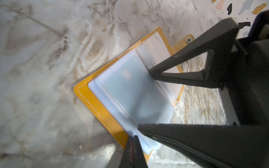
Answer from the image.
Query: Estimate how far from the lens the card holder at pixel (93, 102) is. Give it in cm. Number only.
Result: 8.6
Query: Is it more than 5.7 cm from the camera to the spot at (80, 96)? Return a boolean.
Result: True
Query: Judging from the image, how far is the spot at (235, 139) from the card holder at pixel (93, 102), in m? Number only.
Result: 0.093
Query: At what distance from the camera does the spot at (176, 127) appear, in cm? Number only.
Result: 6.1
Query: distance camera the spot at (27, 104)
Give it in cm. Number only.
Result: 6.7
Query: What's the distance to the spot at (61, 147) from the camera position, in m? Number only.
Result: 0.072
